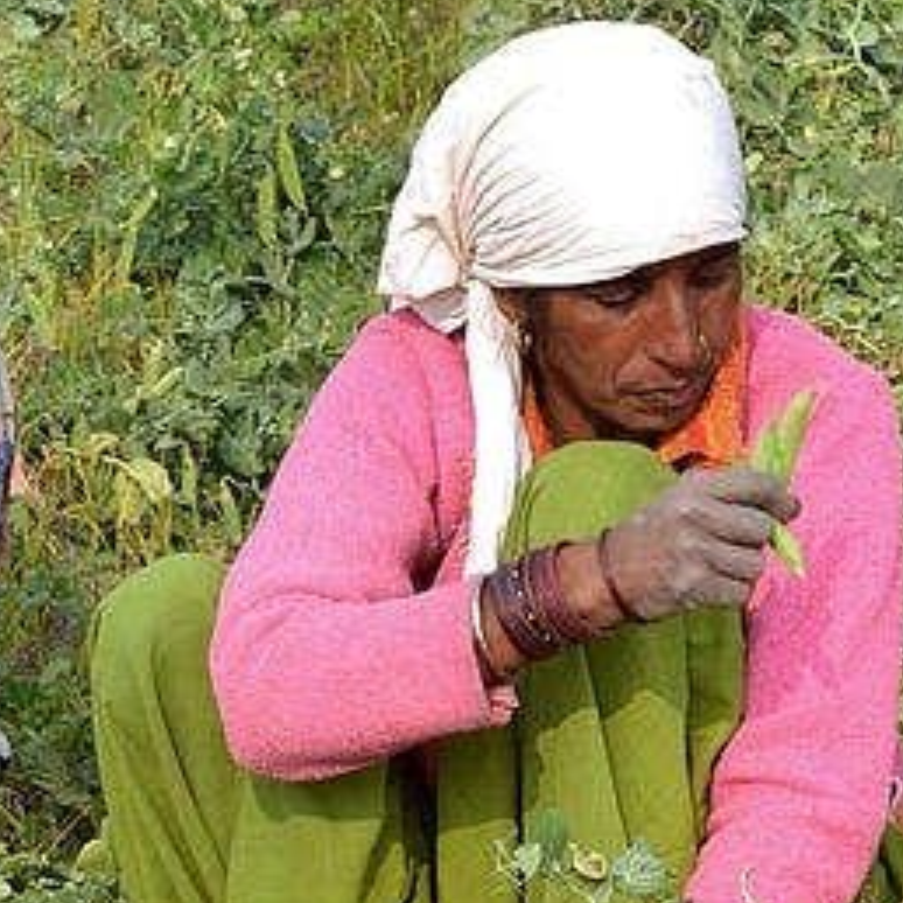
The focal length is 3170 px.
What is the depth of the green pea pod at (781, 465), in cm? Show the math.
Edges: (804, 390), (793, 574)
True size ≈ 16.2 cm
Size in the image = sqrt((804 - 793)^2 + (574 - 390)^2) = 184 px
Distance = focal length * true size / size in the image = 3170 * 16.2 / 184 = 279.1 cm
